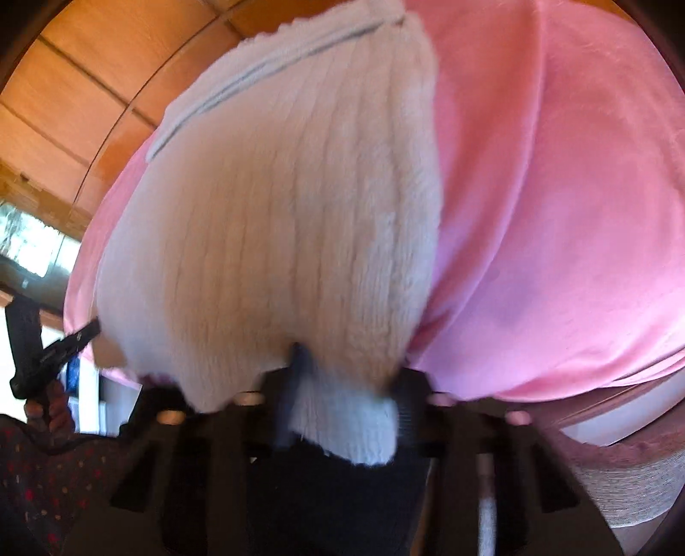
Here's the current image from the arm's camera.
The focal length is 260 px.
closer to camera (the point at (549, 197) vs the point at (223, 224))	the point at (549, 197)
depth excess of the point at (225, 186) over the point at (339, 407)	0.036 metres
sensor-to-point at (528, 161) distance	0.081 metres
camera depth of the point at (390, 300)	0.090 metres
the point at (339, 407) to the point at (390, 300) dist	0.048 metres
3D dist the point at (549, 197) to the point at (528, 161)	0.017 metres
